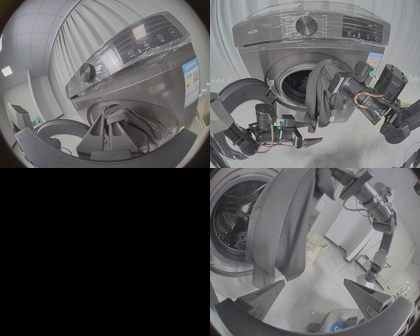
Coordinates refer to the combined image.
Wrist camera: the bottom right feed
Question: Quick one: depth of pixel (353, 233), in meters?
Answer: around 2.150 m

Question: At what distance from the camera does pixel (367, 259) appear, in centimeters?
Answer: around 199.7 cm

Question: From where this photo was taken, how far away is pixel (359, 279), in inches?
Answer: around 14.8 in

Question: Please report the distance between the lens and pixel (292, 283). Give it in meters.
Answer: around 0.542 m

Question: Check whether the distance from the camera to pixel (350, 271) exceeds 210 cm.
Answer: nope

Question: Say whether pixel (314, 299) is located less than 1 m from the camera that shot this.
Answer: yep

